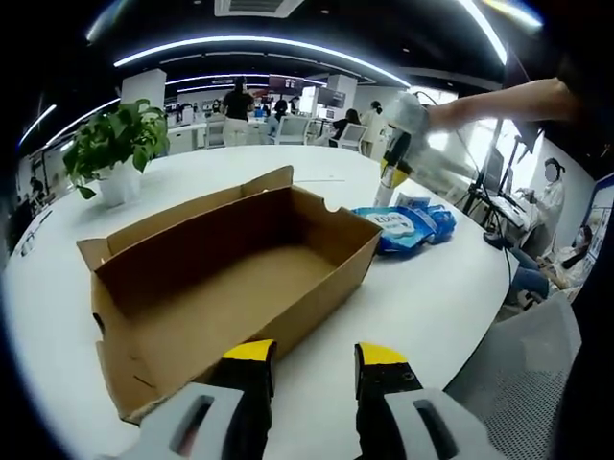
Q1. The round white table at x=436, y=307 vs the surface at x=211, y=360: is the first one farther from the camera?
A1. yes

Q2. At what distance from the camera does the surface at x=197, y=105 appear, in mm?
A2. 3587 millimetres

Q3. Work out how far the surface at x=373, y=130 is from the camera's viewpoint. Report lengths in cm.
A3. 287 centimetres

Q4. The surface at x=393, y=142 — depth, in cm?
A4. 36 centimetres

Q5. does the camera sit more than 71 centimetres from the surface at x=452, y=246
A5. no

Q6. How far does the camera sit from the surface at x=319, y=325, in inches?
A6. 9 inches

